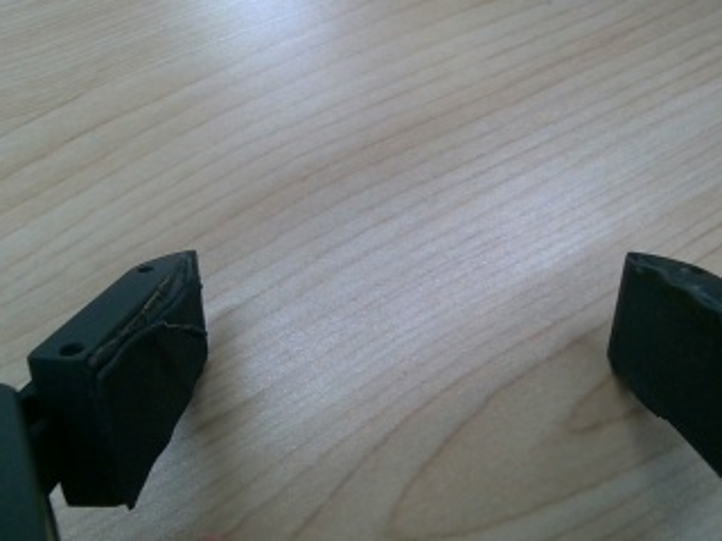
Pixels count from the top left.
**Question:** Identify whichever of the spot at pixel [305, 183] and the spot at pixel [481, 384] lies farther from the camera.
**Answer:** The spot at pixel [305, 183]

**Question:** Say how far the spot at pixel [605, 490] is from the spot at pixel [305, 183]. Measure in cm. No need to be exact. Write numbers in words.
**Answer:** Nine centimetres

**Question:** Quick one: depth of the spot at pixel [614, 391]? Measure in cm. No need to be exact. Write numbers in words.
**Answer:** Ten centimetres

